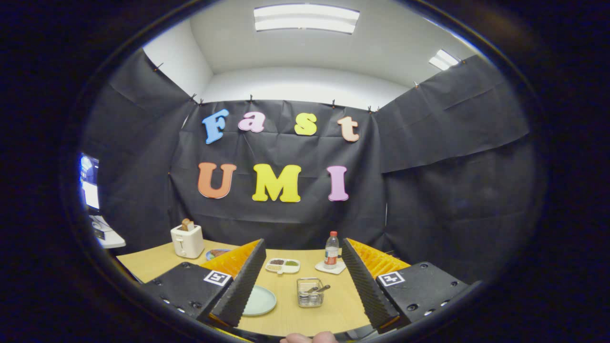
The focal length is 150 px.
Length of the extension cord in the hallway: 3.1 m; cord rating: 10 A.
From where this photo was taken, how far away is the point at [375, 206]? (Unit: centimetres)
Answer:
111.7cm
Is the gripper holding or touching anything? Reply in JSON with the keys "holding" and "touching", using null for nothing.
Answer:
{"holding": null, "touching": null}
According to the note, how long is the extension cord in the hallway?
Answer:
The extension cord in the hallway is 3.1 m long.
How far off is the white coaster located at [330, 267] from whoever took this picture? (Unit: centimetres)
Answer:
56.6cm
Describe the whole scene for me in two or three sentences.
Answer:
A two-jawed gripper reaches over a light wooden table that holds a white toaster, a pale round plate, a wire basket, a divided dish and a bottle with a red cap. Black cloth hangs around the table, and large colorful letters on it spell "Fast UMI". Bright ceiling lights shine above.
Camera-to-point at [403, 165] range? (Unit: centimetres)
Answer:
100.3cm
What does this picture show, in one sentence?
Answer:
It is a fisheye view of an open gripper above a table set with tableware and a toaster, in front of a black curtain with colorful letters.
